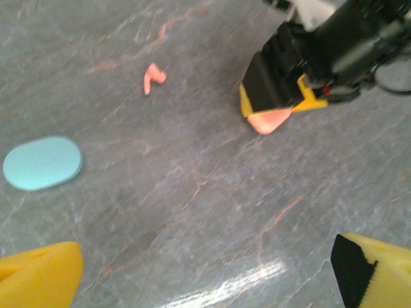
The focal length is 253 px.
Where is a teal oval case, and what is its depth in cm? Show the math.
Pixel: (42, 161)
Edges: (34, 140), (49, 187)
Apparent span = sqrt((49 - 34)^2 + (187 - 140)^2) = 49 px
Real span: about 4.2 cm
Depth = focal length * real span / apparent span = 253 * 4.2 / 49 = 21.7 cm
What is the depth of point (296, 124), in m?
0.331
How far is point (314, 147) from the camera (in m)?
0.334
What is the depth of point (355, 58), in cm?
19.5
